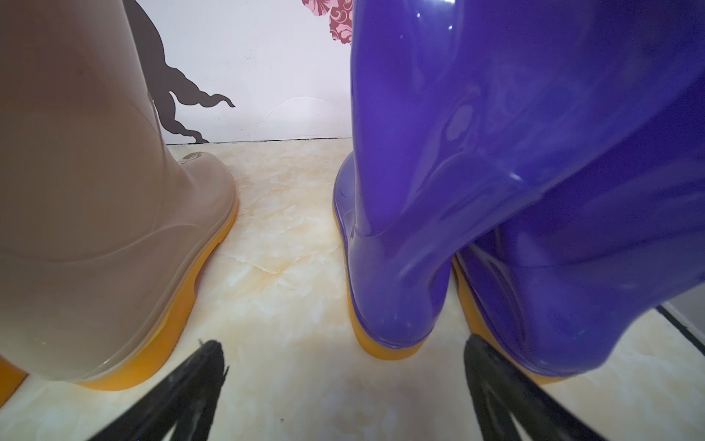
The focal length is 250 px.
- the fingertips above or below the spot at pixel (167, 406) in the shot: Above.
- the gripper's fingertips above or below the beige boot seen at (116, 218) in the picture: Below.
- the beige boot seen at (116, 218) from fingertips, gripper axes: Left by 0.142 meters, then up by 0.016 meters, then forward by 0.071 meters.
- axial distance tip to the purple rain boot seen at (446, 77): 0.037 meters.
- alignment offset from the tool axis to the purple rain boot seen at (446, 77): Right by 0.036 meters, then up by 0.088 meters.
